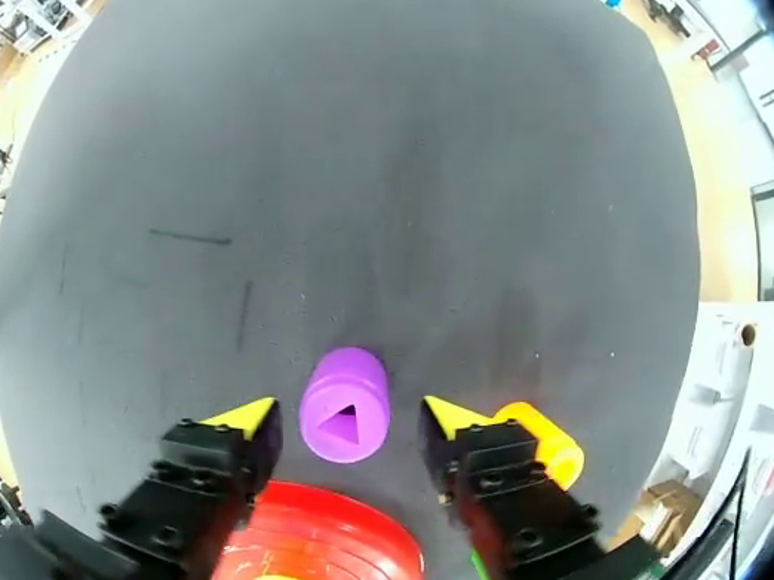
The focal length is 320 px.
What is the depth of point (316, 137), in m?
0.147
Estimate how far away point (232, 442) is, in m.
0.072
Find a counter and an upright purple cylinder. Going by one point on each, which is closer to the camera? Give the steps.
Counter: at (349, 168), depth ~ 14.6 cm
Upright purple cylinder: at (343, 405), depth ~ 10.0 cm
Compare the depths: 10.0 < 14.6
Closer: upright purple cylinder
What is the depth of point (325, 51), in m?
0.146
